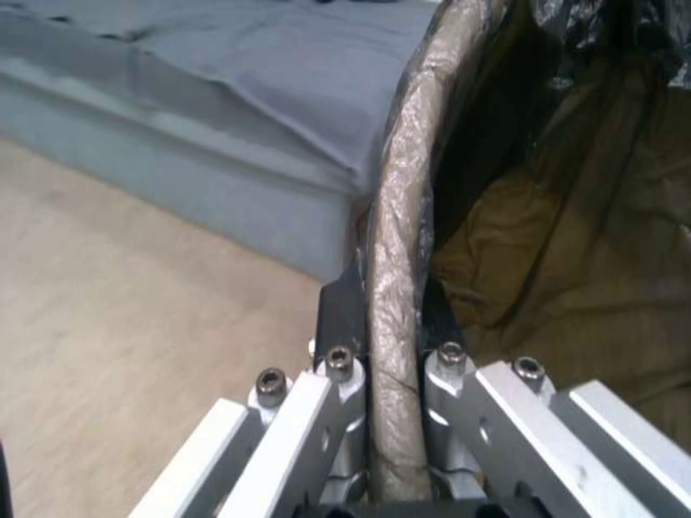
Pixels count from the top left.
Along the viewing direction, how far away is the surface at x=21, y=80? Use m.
0.749 metres
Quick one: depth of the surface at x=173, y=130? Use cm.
61.5 centimetres
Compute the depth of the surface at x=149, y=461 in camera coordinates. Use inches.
18.0 inches
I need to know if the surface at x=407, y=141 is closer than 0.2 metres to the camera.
Yes
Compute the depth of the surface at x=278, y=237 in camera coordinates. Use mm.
662 millimetres
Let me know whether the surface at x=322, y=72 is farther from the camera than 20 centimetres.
Yes
